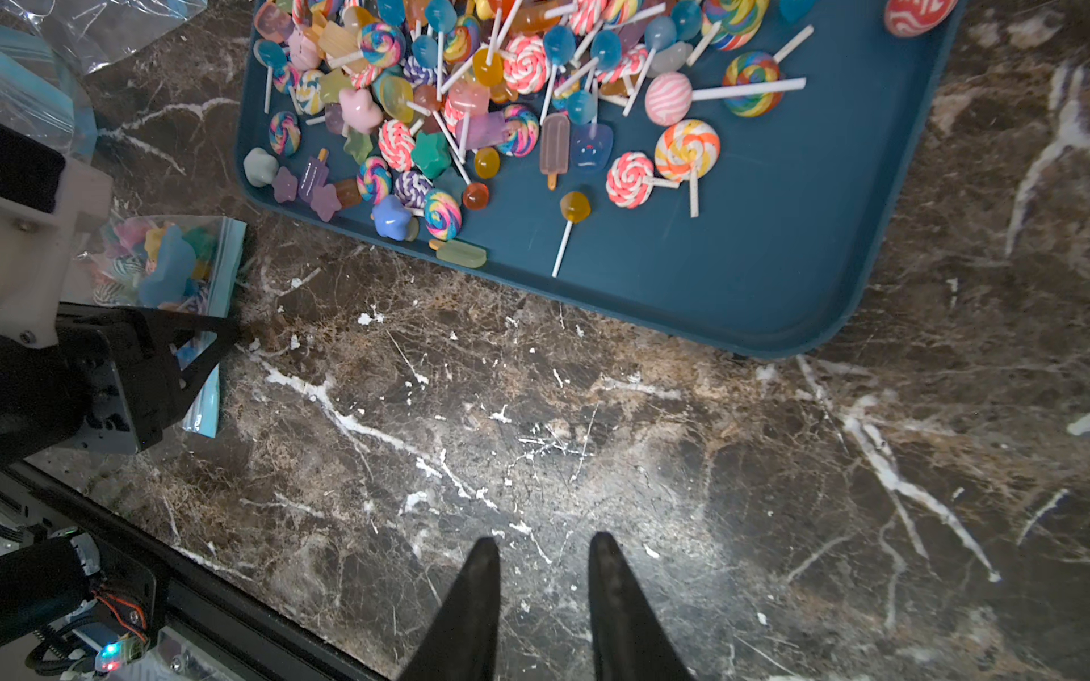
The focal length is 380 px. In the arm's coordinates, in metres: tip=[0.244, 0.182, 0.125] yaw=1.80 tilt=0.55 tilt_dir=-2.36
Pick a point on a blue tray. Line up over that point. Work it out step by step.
Blue tray: at (747, 280)
Going straight down, the gripper lands at: (610, 438)
Gap right in the image ≈ 0.064 m
Gap up in the image ≈ 0.076 m
Image right, in the arm's axes = (cos(yaw), sin(yaw)) = (cos(1.80), sin(1.80)) = (-0.227, 0.974)
Image up, in the arm's axes = (-sin(yaw), cos(yaw)) = (-0.974, -0.227)
Move = gap right * image right + gap up * image up = 0.064 * (-0.227, 0.974) + 0.076 * (-0.974, -0.227) = (-0.089, 0.045) m
Target = tip + move = (0.244, 0.182) + (-0.089, 0.045) = (0.155, 0.227) m
Length of the move = sqrt((-0.089)^2 + 0.045^2) = 0.100 m
Lined up before moving (within 0.02 m)? 0.100 >= 0.02, so no
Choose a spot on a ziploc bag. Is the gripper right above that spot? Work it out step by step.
Ziploc bag: at (122, 270)
Going straight down, the gripper lands at: (610, 438)
Gap right in the image ≈ -0.384 m
Gap up in the image ≈ 0.096 m
Image right, in the arm's axes = (cos(yaw), sin(yaw)) = (cos(1.80), sin(1.80)) = (-0.227, 0.974)
Image up, in the arm's axes = (-sin(yaw), cos(yaw)) = (-0.974, -0.227)
Move = gap right * image right + gap up * image up = -0.384 * (-0.227, 0.974) + 0.096 * (-0.974, -0.227) = (-0.006, -0.396) m
Target = tip + move = (0.244, 0.182) + (-0.006, -0.396) = (0.238, -0.214) m
Length of the move = sqrt((-0.006)^2 + (-0.396)^2) = 0.396 m
Lined up (within 0.02 m)? 0.396 >= 0.02, so no
